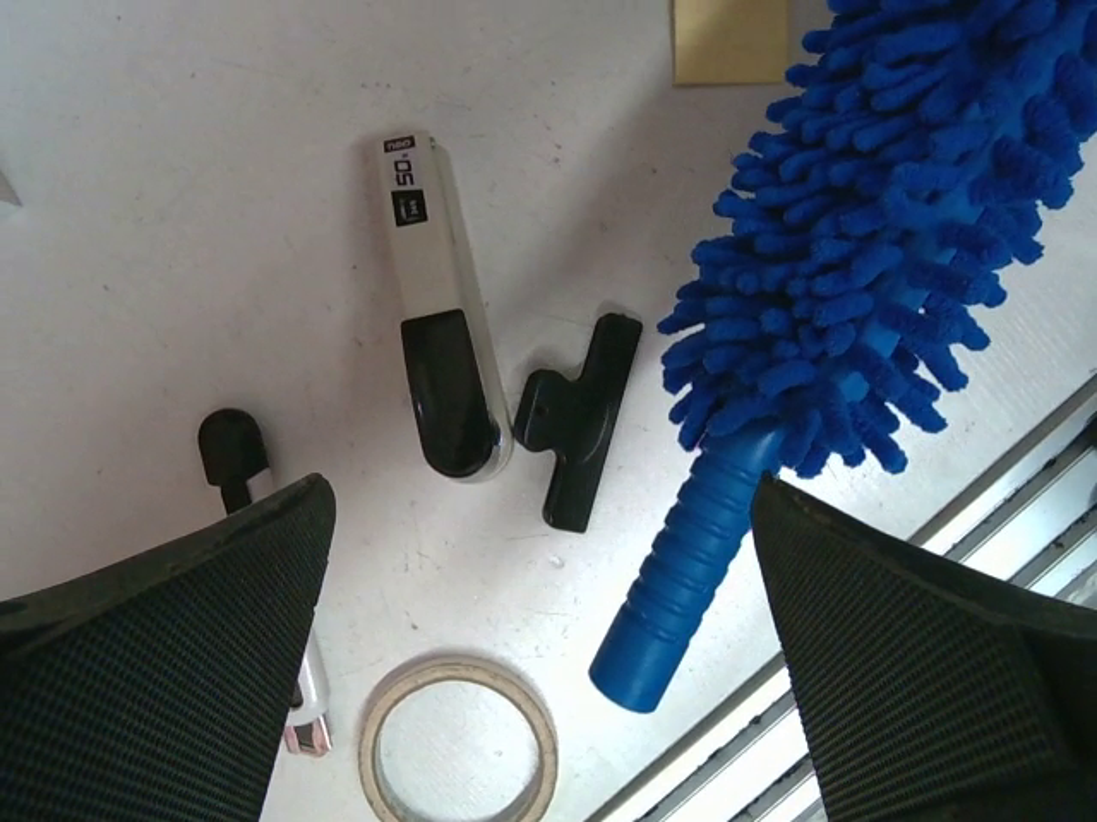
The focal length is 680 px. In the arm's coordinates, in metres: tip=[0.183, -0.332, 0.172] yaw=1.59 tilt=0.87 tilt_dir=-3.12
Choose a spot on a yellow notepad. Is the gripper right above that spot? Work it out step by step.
Yellow notepad: pixel (729, 41)
Going straight down, the gripper lands at: (543, 448)
Gap right in the image ~ 0.083 m
Gap up in the image ~ 0.184 m
Image right, in the arm's axes = (cos(yaw), sin(yaw)) = (cos(1.59), sin(1.59)) = (-0.019, 1.000)
Image up, in the arm's axes = (-sin(yaw), cos(yaw)) = (-1.000, -0.019)
Move = gap right * image right + gap up * image up = 0.083 * (-0.019, 1.000) + 0.184 * (-1.000, -0.019) = (-0.186, 0.080) m
New position = tip + move = (0.183, -0.332) + (-0.186, 0.080) = (-0.003, -0.252) m
Length of the move = sqrt((-0.186)**2 + 0.080**2) = 0.202 m
Lined up (within 0.02 m)? 0.202 >= 0.02, so no
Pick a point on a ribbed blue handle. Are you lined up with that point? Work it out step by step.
Ribbed blue handle: pixel (653, 629)
Going straight down, the gripper lands at: (543, 448)
Gap right in the image ~ 0.032 m
Gap up in the image ~ -0.043 m
Image right, in the arm's axes = (cos(yaw), sin(yaw)) = (cos(1.59), sin(1.59)) = (-0.019, 1.000)
Image up, in the arm's axes = (-sin(yaw), cos(yaw)) = (-1.000, -0.019)
Move = gap right * image right + gap up * image up = 0.032 * (-0.019, 1.000) + (-0.043) * (-1.000, -0.019) = (0.042, 0.033) m
New position = tip + move = (0.183, -0.332) + (0.042, 0.033) = (0.225, -0.299) m
Length of the move = sqrt(0.042**2 + 0.033**2) = 0.053 m
Lined up (within 0.02 m)? 0.053 >= 0.02, so no
